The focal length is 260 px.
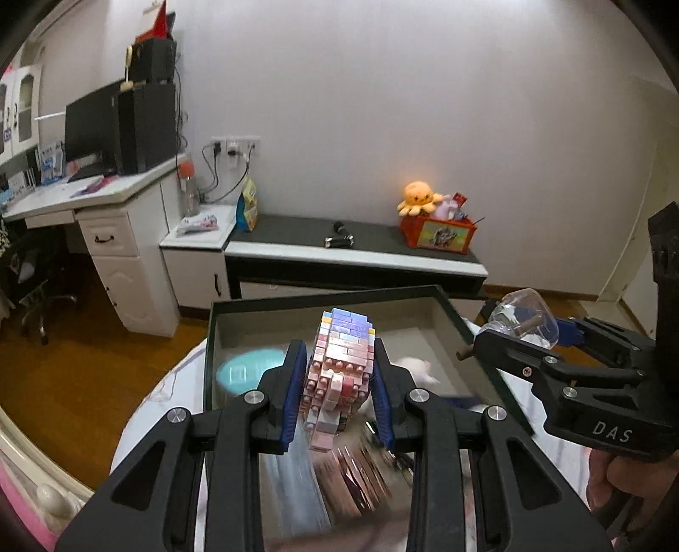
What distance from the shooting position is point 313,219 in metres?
1.266

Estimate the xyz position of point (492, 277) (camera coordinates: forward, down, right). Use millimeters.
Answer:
(1593, -13, 1120)

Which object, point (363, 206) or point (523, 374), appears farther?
point (363, 206)

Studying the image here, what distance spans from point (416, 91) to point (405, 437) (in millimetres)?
1289

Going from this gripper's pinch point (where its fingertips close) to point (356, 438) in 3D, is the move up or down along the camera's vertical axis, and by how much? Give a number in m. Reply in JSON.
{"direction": "down", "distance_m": 0.114}

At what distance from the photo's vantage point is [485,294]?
1.156 metres

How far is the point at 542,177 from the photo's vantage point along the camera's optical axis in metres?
1.131

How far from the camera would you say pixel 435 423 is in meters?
0.062

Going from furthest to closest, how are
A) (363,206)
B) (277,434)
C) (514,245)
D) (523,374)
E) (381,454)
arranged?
(514,245) → (363,206) → (381,454) → (523,374) → (277,434)

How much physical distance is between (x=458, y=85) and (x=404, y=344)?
1.250 metres

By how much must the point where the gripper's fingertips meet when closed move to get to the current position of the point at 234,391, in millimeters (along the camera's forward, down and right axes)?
(71, 63, -85)

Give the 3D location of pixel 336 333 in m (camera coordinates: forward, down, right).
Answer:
(0.107, 0.022, 0.001)

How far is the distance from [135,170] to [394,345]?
1093 mm

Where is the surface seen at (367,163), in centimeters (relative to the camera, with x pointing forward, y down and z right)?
(114.0, -54.3, 16.2)

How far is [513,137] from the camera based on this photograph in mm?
1010

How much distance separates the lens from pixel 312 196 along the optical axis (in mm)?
1227

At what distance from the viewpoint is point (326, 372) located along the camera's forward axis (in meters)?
0.095

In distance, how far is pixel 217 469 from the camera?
44mm

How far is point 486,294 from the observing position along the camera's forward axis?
115.6cm

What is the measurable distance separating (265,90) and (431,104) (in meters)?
0.751

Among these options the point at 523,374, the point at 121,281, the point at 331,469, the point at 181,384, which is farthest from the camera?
the point at 121,281

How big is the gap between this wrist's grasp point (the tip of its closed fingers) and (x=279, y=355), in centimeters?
12.3

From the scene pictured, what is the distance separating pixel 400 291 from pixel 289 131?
3.356ft

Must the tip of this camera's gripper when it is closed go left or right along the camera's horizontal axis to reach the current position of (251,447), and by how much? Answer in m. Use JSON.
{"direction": "left", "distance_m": 0.021}

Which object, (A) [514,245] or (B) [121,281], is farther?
(A) [514,245]

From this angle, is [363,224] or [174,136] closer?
[174,136]

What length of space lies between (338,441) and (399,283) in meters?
0.943
